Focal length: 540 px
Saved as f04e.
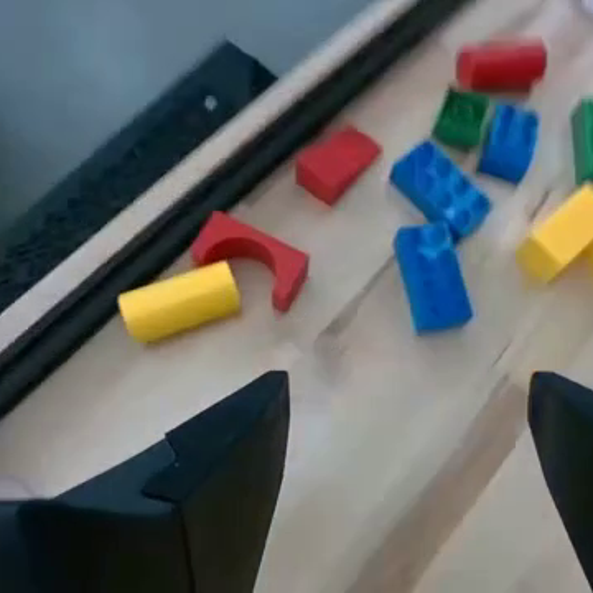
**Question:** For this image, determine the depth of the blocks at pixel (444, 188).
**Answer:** The camera is separated from the blocks at pixel (444, 188) by 34.1 cm.

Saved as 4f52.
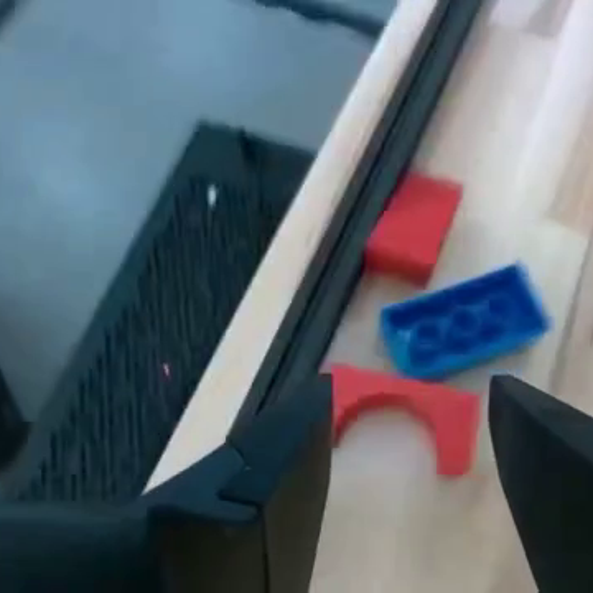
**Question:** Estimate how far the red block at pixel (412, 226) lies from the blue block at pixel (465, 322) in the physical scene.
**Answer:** Going straight from the blue block at pixel (465, 322) to the red block at pixel (412, 226) covers 5.0 cm.

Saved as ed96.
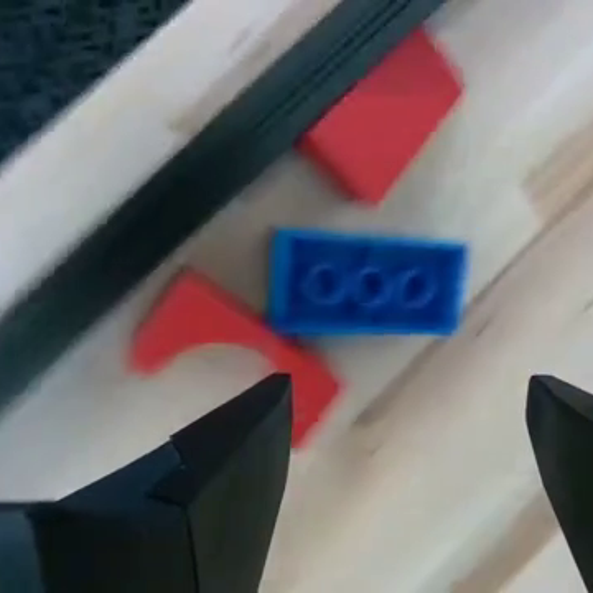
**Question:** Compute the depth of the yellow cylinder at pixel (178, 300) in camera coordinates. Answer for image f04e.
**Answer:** The image puts the yellow cylinder at pixel (178, 300) at a depth of 28.7 cm.

